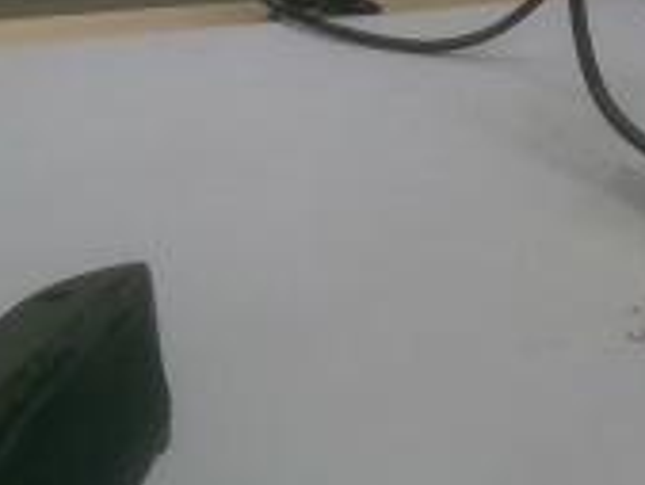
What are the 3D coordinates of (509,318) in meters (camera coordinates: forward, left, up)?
(0.258, -0.060, -0.024)

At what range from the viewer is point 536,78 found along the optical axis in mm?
455

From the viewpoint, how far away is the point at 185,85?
38.8 cm

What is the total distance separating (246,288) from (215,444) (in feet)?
0.215

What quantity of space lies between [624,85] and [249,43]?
212 millimetres

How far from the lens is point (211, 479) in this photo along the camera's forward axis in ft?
0.643

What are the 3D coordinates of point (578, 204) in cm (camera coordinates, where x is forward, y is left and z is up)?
(32.8, -10.5, 1.6)

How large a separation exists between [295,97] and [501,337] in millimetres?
185

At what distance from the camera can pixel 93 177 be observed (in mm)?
312

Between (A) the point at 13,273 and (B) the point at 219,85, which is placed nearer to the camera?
(A) the point at 13,273

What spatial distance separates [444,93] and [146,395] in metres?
0.354

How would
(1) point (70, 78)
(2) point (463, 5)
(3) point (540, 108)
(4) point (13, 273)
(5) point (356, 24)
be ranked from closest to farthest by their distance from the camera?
1. (4) point (13, 273)
2. (1) point (70, 78)
3. (3) point (540, 108)
4. (5) point (356, 24)
5. (2) point (463, 5)

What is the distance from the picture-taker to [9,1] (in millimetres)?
1474

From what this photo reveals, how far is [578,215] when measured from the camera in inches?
12.58

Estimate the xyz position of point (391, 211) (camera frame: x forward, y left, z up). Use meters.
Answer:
(0.310, -0.027, 0.011)

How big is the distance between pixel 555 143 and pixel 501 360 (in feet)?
0.563

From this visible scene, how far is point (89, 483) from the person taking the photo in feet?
0.242

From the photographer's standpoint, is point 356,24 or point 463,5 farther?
point 463,5

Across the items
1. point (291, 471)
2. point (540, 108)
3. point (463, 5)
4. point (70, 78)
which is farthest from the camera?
point (463, 5)

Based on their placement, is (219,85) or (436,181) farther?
(219,85)

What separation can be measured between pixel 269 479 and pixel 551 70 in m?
0.343

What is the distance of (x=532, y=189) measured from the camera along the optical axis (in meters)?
0.335

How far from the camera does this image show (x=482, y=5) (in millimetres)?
585
